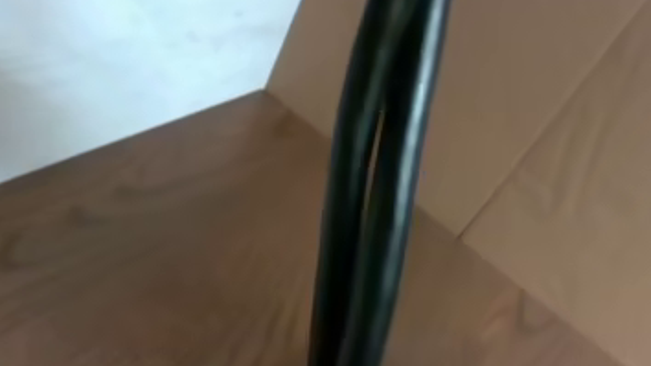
extra camera distance the cardboard panel at pixel x=637, y=116 compared to point x=114, y=19 (m):
0.131
point x=648, y=326 or point x=129, y=365 in front:
point x=129, y=365
point x=633, y=186 z-depth (m):
0.789
